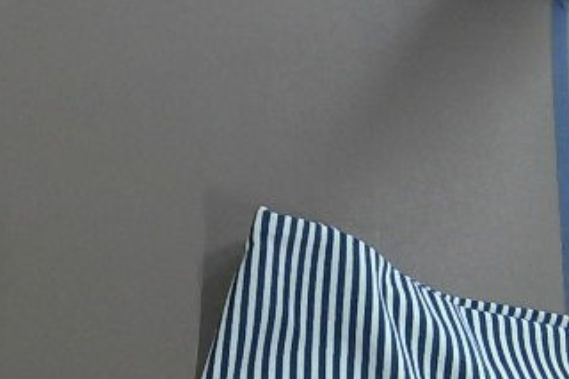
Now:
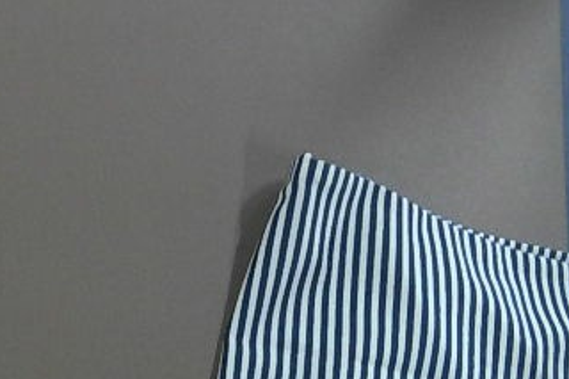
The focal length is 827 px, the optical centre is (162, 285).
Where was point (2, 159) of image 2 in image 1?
out of view
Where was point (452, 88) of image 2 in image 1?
[441, 151]
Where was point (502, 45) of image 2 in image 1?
[491, 107]
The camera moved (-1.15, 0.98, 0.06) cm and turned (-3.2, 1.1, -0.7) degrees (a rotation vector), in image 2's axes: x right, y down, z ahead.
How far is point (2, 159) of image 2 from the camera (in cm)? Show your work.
Match in image 1: out of view, so can't triangulate
Depth by eye ≈ 36.3 cm
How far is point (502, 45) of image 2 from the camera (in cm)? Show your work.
Match in image 1: (491, 107)
Lens distortion: small
Without the rotation = (491, 107) rotated by (3.2, -1.1, 0.7) degrees = (479, 64)
Disparity in x = 479 - 502 = -23 px
Pixels from centre = 479 - 162 = 317 px
Depth = (focal length * move right - pixels from centre * move ahead) / disparity = (827 * (-1.15) - 317 * 0.06) / (-23) = (-951.05 - 19.02) / (-23) = -970.07 / (-23) = 42.2 cm
